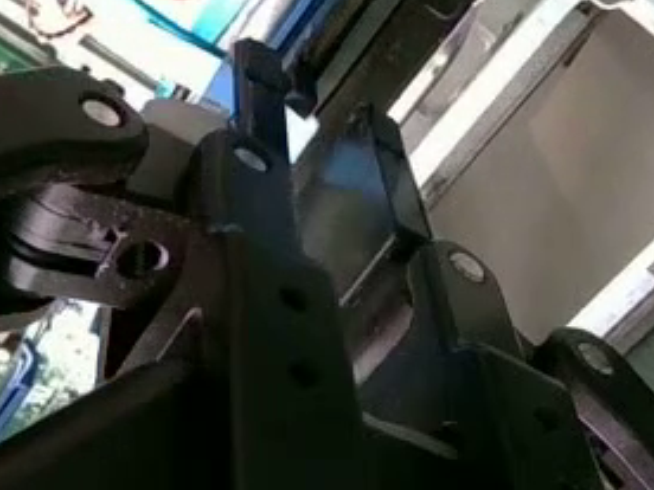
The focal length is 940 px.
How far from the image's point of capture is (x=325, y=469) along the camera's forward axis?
3.04 inches

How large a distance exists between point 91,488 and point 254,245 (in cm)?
3.4

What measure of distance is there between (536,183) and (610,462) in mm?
169

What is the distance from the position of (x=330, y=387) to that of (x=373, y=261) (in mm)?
46

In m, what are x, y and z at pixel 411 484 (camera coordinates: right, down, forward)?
(0.008, 0.022, 0.090)

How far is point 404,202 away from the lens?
0.443 ft

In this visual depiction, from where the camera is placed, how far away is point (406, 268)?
126 mm

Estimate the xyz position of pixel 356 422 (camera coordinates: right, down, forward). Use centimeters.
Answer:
(0.2, 1.6, 8.4)

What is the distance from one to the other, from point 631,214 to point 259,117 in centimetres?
10.8

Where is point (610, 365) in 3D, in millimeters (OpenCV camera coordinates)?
(36, 15, 125)

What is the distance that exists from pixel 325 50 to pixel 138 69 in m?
0.165

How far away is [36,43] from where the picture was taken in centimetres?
31.2

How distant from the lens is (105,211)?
4.25 inches

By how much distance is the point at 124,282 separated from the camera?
0.372ft

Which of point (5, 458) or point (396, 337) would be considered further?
point (396, 337)

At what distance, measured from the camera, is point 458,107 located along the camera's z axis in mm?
172

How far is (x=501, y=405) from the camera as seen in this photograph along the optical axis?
0.316ft

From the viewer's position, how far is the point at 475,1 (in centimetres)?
16.3

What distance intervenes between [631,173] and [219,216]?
0.461ft
